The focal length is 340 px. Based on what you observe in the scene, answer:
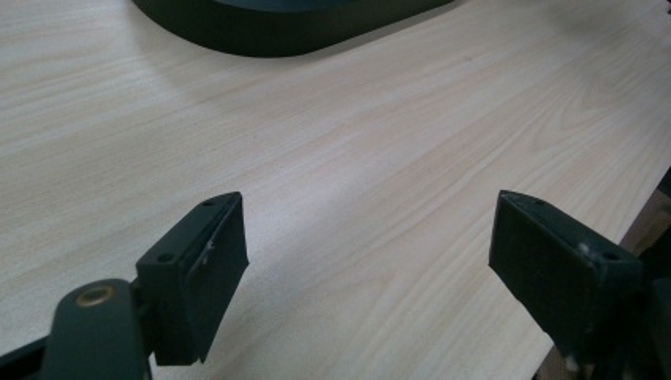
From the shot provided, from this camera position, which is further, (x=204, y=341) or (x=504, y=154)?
(x=504, y=154)

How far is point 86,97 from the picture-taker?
155 millimetres

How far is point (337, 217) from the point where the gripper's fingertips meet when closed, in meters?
0.047

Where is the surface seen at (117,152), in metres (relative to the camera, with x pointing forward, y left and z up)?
(0.147, 0.094, 0.016)

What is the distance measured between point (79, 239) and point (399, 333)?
0.129 meters

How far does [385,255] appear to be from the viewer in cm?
15.7

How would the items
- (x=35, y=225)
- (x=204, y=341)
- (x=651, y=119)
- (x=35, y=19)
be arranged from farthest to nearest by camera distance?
(x=651, y=119)
(x=35, y=19)
(x=35, y=225)
(x=204, y=341)

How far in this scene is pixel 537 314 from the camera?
80 millimetres

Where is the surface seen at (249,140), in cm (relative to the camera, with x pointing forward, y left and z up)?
(16.7, 4.2, 2.4)

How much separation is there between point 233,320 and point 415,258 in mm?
84

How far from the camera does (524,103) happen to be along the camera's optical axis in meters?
0.242

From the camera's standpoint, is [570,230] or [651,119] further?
[651,119]

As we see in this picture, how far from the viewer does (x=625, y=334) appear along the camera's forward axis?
2.50 inches

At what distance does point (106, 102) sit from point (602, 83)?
1.173 feet

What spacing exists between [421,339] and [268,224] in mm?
81

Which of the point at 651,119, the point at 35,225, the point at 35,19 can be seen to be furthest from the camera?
the point at 651,119

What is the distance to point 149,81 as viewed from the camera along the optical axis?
0.168 metres

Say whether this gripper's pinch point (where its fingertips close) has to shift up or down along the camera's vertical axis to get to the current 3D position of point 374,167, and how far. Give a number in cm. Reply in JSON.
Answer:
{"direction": "up", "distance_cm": 2.0}

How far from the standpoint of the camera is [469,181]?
19.2 cm

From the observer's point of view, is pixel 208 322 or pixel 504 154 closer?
pixel 208 322

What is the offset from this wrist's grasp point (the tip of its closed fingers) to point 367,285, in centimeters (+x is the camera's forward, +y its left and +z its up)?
(3.4, -0.4, -3.4)

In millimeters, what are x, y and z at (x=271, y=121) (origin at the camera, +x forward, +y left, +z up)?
(176, 33, 35)

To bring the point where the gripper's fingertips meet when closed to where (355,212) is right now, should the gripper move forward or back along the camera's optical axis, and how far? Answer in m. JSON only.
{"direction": "forward", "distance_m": 0.050}

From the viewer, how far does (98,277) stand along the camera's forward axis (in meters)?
0.123

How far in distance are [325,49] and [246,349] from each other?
0.172 meters

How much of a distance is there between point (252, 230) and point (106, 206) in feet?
0.188

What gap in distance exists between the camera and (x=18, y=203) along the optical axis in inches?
5.00
